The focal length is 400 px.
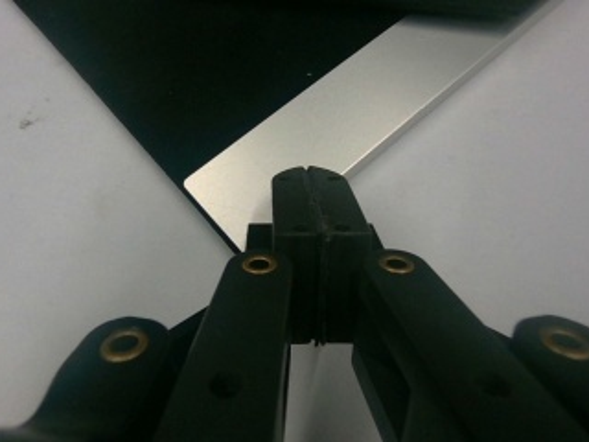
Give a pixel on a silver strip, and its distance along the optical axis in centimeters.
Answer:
(367, 111), 12.7 centimeters

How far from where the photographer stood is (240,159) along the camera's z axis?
117 millimetres

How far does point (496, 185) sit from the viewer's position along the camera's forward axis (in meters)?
0.12

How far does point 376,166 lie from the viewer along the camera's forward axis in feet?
0.39

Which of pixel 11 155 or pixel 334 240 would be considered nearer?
pixel 334 240

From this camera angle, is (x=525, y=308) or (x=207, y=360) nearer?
(x=207, y=360)

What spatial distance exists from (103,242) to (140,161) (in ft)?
0.09

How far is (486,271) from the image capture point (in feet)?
0.35

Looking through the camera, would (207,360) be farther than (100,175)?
No

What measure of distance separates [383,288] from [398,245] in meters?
0.04

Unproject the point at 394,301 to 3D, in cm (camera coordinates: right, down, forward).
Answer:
(1.6, 1.3, 6.4)

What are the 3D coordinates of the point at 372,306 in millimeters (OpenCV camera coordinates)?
(13, 15, 68)

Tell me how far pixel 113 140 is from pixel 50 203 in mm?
27

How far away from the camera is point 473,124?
0.12 meters

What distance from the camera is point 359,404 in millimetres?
94

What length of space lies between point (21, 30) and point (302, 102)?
4.40 inches

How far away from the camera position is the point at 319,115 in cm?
12.5

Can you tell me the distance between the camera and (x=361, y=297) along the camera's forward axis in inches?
2.88
